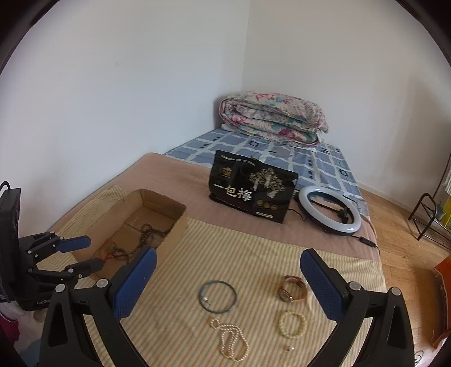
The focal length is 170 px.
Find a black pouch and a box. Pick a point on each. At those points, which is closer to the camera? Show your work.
Black pouch: at (256, 187), depth ≈ 46.3 cm
Box: at (119, 226), depth ≈ 38.9 cm
Comparison: 38.9 < 46.3
Closer to the camera: box
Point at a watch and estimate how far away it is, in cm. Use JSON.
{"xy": [284, 294], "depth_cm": 28.7}
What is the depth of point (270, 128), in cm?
107.8
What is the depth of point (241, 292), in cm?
30.1
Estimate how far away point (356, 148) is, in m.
1.26
